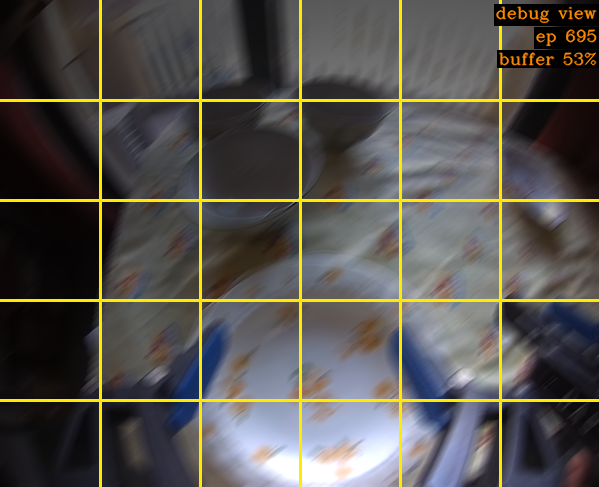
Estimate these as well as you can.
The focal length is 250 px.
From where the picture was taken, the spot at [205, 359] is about 0.087 metres away.
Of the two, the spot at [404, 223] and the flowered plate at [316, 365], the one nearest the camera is the flowered plate at [316, 365].
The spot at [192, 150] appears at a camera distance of 0.324 metres.
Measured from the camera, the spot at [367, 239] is 0.246 metres away.
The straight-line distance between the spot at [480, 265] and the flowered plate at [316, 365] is 0.222 metres.
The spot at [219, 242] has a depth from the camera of 0.252 metres.
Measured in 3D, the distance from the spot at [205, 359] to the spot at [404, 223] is 0.241 metres.
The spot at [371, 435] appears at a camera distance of 0.139 metres.
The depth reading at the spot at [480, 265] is 0.233 metres.
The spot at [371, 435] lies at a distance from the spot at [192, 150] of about 0.404 metres.
